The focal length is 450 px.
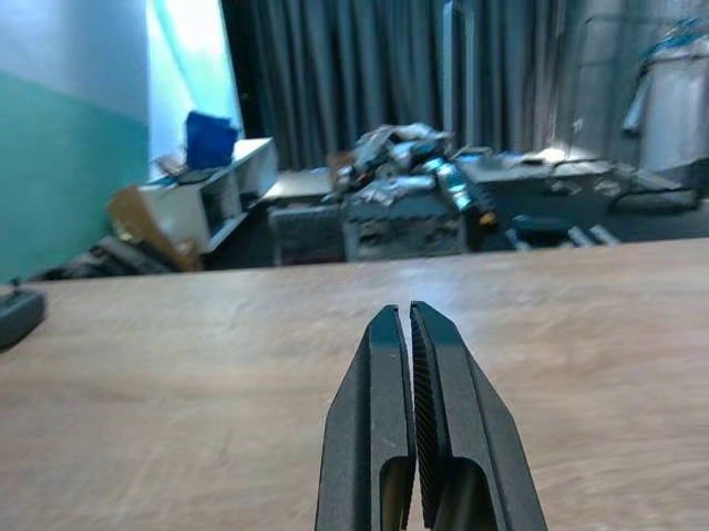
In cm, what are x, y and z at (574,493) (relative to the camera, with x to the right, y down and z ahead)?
(11.6, 12.6, 23.7)

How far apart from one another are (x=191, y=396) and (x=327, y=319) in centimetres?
14.0

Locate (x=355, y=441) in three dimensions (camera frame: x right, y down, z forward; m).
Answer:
(0.000, 0.029, 0.069)

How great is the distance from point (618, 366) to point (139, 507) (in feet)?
1.087

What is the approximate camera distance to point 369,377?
0.079 m

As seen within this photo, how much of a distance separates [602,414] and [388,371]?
270mm

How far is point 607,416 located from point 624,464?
0.037 metres

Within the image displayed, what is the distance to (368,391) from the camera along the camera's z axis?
77 millimetres

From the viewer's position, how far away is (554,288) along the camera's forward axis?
0.438m

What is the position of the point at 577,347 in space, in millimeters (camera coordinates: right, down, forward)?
(175, 71, 352)

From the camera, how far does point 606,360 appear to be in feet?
1.101

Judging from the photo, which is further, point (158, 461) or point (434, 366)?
point (158, 461)

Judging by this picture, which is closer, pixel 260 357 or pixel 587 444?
pixel 587 444

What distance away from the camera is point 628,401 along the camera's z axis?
295 millimetres

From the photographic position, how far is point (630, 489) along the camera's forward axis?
23.6cm

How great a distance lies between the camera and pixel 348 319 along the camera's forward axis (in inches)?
16.72

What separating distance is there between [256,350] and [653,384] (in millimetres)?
303

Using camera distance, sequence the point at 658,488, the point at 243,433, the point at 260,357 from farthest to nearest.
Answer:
the point at 260,357 > the point at 243,433 > the point at 658,488

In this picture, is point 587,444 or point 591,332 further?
point 591,332

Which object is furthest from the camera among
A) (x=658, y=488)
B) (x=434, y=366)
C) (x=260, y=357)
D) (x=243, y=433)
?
(x=260, y=357)

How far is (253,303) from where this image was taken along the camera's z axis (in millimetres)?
467

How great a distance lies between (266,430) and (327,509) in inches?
10.22

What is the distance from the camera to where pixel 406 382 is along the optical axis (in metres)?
0.077
